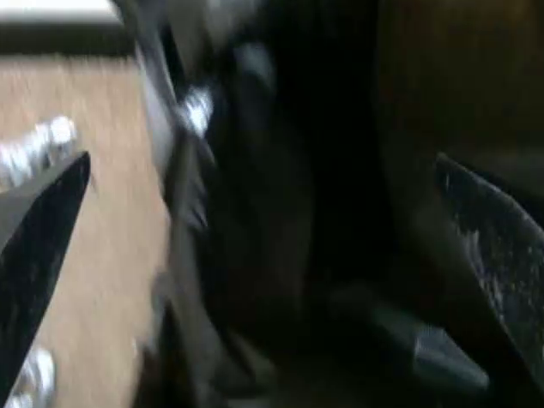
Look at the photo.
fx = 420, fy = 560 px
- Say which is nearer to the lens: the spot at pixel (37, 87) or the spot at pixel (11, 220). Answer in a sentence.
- Of the spot at pixel (37, 87) and the spot at pixel (11, 220), the camera is closer to the spot at pixel (11, 220).
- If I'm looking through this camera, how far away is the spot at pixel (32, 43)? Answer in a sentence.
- The z-distance from the camera to the spot at pixel (32, 43) is 49.8 centimeters.
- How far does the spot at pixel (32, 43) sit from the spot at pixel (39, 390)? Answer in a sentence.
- In the real scene, the spot at pixel (39, 390) and the spot at pixel (32, 43) are separated by 32.7 centimeters, point to point.
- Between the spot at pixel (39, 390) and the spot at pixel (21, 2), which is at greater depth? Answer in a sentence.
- Comparing the spot at pixel (39, 390) with the spot at pixel (21, 2), the object at greater depth is the spot at pixel (21, 2).
